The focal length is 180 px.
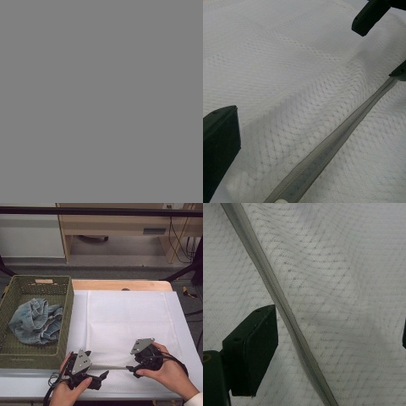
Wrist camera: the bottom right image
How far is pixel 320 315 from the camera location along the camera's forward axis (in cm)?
13.7

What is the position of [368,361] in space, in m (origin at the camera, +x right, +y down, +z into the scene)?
(0.048, 0.043, 0.134)

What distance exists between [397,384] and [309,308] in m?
0.088

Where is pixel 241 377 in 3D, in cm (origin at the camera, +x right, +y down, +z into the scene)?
(-2.2, 2.6, 6.7)

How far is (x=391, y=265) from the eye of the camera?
0.158m

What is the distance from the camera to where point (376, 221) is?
17.0 cm

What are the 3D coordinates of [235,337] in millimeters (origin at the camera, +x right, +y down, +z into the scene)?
(-24, 12, 68)

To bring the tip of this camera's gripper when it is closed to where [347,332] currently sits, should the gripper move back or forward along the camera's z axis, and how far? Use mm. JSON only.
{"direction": "forward", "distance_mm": 27}

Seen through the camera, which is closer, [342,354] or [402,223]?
[342,354]

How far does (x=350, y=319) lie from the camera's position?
0.455 ft

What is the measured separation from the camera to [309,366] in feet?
0.438

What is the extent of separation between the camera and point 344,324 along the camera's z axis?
0.451 ft

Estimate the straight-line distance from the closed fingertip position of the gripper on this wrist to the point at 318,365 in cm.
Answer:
4.6

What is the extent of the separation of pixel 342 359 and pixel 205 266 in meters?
0.129

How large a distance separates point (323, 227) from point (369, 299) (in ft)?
0.249

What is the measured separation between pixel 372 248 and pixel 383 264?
1.8 cm

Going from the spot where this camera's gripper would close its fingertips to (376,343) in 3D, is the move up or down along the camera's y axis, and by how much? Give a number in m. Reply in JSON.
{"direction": "down", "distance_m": 0.024}

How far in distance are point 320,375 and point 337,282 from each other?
74 millimetres

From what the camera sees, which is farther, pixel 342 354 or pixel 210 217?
pixel 210 217

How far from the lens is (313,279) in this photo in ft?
0.478

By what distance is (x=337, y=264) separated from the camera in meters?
0.155

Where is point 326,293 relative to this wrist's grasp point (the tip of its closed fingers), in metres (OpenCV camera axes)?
(-0.004, -0.015, 0.032)

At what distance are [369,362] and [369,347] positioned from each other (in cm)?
1.1

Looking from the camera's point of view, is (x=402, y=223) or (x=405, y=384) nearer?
(x=405, y=384)

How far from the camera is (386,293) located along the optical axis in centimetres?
15.1
